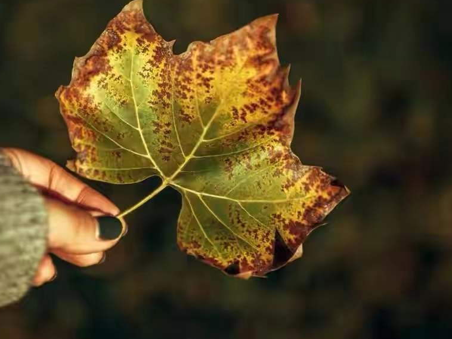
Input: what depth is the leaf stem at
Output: The depth is 59.7 cm.
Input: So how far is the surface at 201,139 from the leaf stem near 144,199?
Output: Just about 4.6 cm.
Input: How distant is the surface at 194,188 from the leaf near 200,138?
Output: Approximately 3.1 cm.
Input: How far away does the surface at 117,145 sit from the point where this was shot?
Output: 61.1 cm, roughly.
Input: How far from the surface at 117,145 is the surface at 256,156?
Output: 8.1 cm or so.
